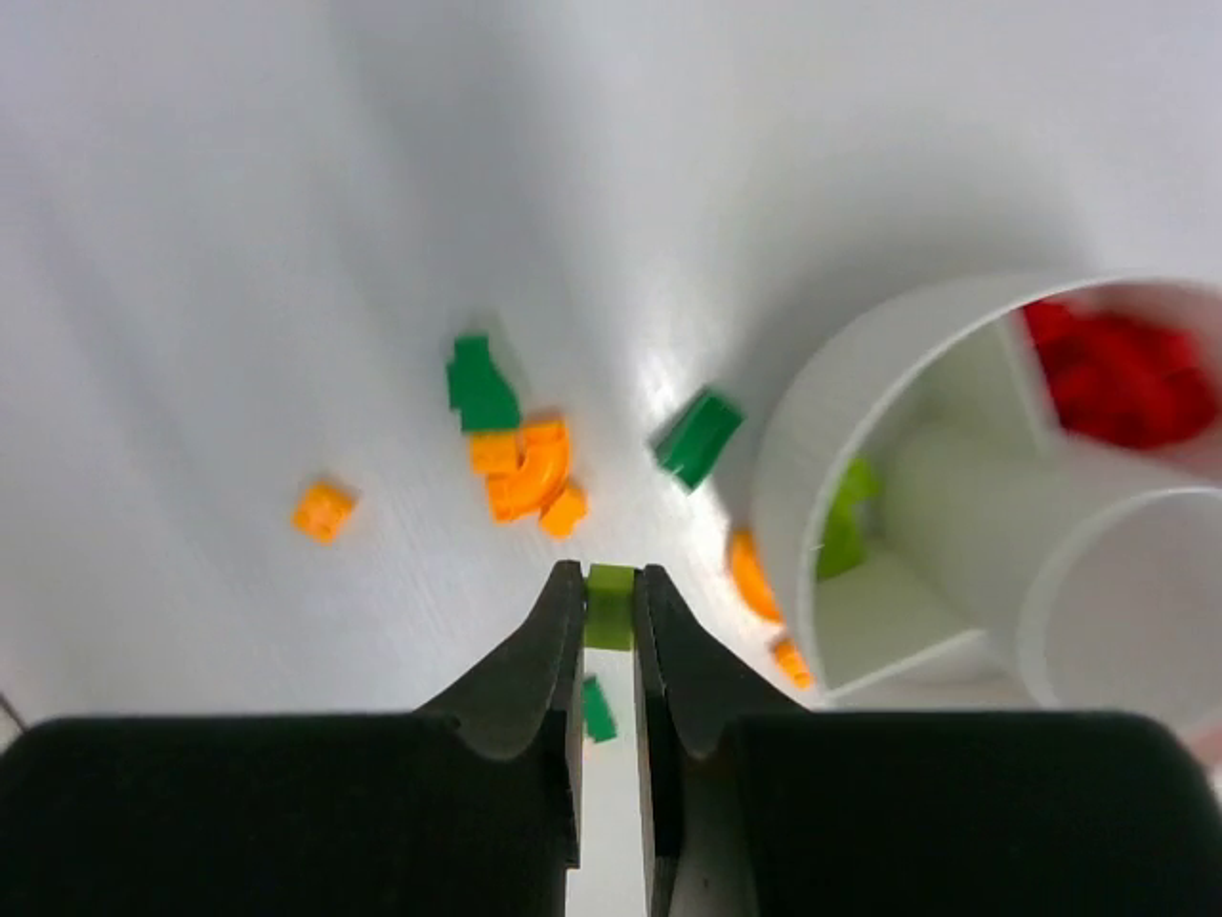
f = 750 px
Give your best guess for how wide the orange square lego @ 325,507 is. 1.6 centimeters
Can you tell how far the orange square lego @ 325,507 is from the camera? 26.2 centimeters
